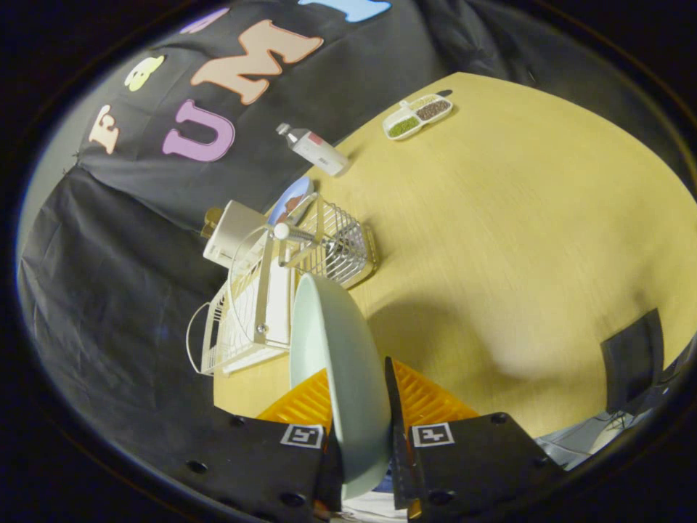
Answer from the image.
The camera sees the pale green plate at (343, 363) at a depth of 88 millimetres.
The estimated depth of the white round-ended handle at (282, 232) from the camera is 183 millimetres.
Seen from the camera, the white bottle at (314, 149) lies at a depth of 433 millimetres.
